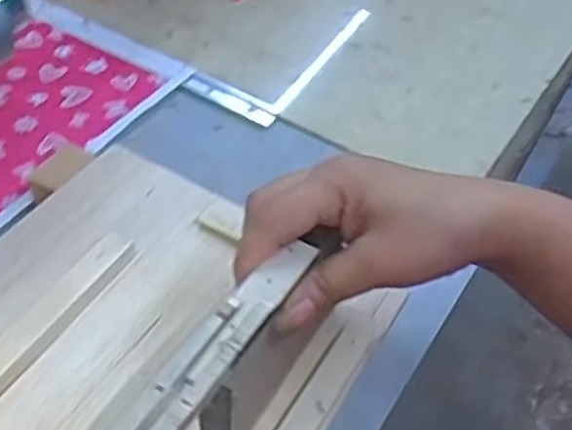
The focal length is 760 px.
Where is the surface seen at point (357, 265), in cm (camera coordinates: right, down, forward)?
(3.0, 2.1, 32.4)

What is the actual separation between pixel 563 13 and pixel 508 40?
8.2 centimetres

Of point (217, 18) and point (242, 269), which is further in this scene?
point (217, 18)

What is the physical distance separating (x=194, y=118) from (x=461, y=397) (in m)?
0.758

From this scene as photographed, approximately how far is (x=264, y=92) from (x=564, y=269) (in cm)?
31.6

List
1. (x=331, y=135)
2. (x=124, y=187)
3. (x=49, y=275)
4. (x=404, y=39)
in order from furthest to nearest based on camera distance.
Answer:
(x=404, y=39) → (x=331, y=135) → (x=124, y=187) → (x=49, y=275)

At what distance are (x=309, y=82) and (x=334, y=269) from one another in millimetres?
294

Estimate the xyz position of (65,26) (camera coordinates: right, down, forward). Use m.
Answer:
(-0.178, -0.153, 0.624)

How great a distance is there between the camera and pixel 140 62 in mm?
598

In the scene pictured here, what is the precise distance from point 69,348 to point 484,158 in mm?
311

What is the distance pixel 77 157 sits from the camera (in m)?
0.487

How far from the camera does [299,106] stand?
572 millimetres

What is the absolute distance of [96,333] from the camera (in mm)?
403

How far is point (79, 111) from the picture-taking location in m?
0.562

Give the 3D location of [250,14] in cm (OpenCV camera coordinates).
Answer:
(-3.0, -17.3, 64.9)

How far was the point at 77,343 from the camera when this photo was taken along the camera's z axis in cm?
40.0

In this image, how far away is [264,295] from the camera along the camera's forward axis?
1.039ft

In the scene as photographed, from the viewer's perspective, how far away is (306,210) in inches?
12.62

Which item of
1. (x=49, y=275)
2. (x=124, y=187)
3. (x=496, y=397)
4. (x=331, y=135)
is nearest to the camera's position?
(x=49, y=275)

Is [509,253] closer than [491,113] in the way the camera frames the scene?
Yes

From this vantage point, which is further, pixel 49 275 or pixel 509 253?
pixel 49 275

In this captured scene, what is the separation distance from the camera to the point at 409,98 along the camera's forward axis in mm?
579

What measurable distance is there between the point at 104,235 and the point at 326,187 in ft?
0.554
